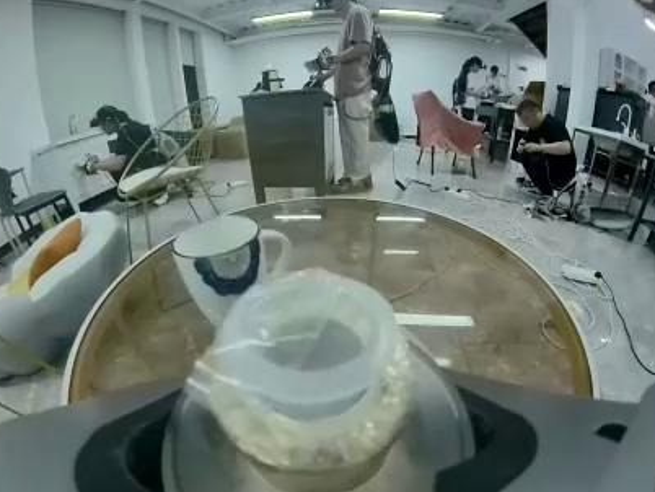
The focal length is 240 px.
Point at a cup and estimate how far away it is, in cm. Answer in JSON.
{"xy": [222, 256], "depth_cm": 18.0}
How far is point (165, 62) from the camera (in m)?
3.437
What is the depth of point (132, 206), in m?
2.111
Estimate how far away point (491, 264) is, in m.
0.356
